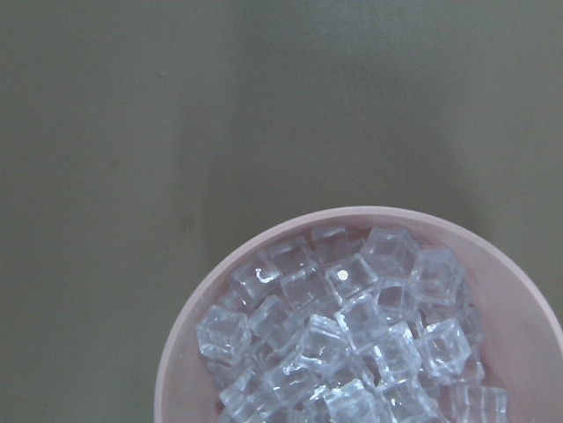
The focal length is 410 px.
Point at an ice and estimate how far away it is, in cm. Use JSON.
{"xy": [223, 332], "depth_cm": 22.4}
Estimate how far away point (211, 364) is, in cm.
23.3
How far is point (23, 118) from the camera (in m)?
0.282
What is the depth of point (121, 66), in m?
0.278
